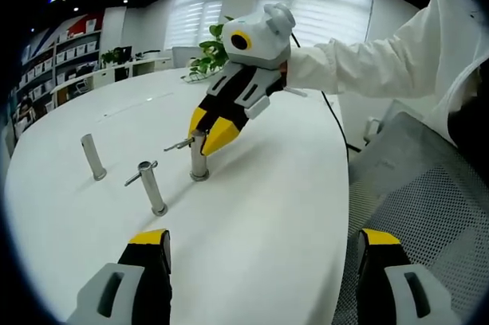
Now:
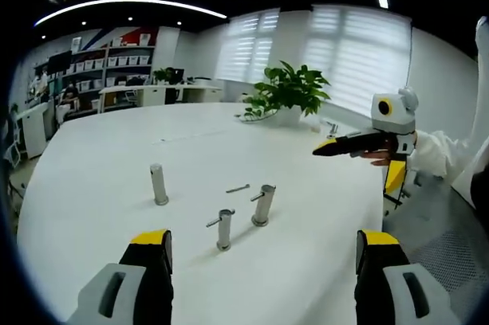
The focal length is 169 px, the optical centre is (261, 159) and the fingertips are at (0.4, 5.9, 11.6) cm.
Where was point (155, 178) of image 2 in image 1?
[87, 150]
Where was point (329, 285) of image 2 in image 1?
[297, 245]
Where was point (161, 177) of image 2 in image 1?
[93, 147]
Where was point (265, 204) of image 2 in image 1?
[198, 151]
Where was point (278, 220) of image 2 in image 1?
[221, 171]
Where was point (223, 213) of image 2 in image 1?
[142, 166]
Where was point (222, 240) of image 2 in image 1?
[155, 202]
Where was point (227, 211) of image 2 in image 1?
[147, 163]
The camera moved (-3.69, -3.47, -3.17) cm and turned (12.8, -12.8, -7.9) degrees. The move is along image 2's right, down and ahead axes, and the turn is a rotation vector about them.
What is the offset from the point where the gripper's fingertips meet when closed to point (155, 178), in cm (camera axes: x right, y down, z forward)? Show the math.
Same point in image 1: (87, 150)
Lens distortion: too large to triangulate
Estimated depth ≈ 21.1 cm
Right of the camera ≈ -15.5 cm
Down from the camera ≈ 2.7 cm
Offset = (right, down, depth) - fingertips = (-15.5, 2.7, 21.1) - (0.4, 5.9, 11.6) = (-15.9, -3.2, 9.5) cm
Between the fingers? no
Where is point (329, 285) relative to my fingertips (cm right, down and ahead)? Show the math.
Same point in image 1: (297, 245)
Lens distortion: too large to triangulate
Estimated depth ≈ 15.9 cm
Right of the camera ≈ 8.8 cm
Down from the camera ≈ 16.3 cm
Offset = (right, down, depth) - fingertips = (8.8, 16.3, 15.9) - (0.4, 5.9, 11.6) = (8.4, 10.4, 4.3) cm
Between the fingers? no
